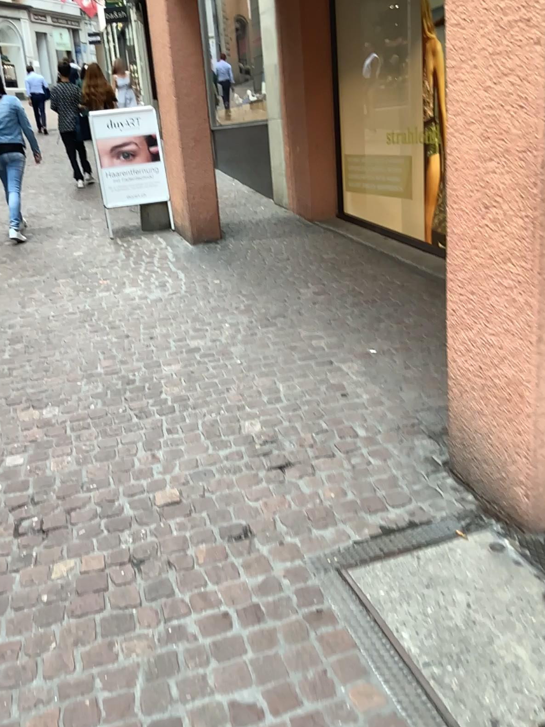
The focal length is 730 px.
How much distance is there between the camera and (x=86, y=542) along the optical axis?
8.47ft

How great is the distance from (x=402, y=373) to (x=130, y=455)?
4.61 ft

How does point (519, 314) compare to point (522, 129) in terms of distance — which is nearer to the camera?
point (522, 129)

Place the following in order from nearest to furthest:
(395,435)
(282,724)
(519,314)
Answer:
(282,724) → (519,314) → (395,435)

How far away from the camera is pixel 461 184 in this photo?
2392 millimetres

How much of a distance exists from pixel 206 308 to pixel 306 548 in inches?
100

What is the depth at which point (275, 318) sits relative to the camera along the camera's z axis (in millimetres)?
4496

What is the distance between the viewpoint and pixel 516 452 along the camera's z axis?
2.50 metres

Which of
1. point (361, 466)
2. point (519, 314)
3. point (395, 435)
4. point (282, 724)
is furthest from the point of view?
point (395, 435)

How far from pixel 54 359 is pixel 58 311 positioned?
839mm

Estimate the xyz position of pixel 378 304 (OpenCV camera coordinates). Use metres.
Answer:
(0.66, -0.37, 4.59)

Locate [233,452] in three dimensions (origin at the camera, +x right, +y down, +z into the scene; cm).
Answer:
(-16, 37, 308)

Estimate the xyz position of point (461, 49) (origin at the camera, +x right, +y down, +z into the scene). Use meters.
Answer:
(0.60, -0.99, 2.30)

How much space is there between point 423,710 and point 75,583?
1158 millimetres

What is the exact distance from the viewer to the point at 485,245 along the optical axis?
94.2 inches

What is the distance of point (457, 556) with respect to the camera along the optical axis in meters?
2.39

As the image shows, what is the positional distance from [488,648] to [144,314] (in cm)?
325

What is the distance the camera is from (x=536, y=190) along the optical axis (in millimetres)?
2179

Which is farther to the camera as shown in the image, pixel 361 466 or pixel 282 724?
pixel 361 466

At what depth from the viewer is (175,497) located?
2811mm

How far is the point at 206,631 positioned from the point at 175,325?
2.60m

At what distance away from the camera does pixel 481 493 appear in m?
2.66

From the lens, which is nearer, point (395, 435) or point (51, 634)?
point (51, 634)
